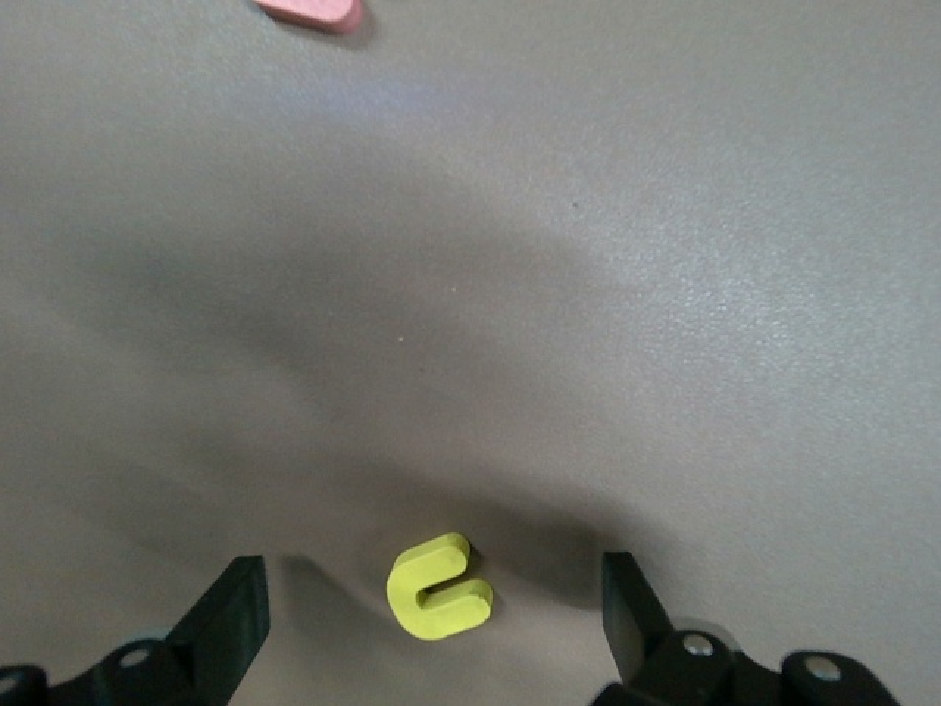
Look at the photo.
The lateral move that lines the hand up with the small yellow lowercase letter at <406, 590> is 0.7 centimeters left.
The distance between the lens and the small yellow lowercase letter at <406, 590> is 14.5 centimeters.
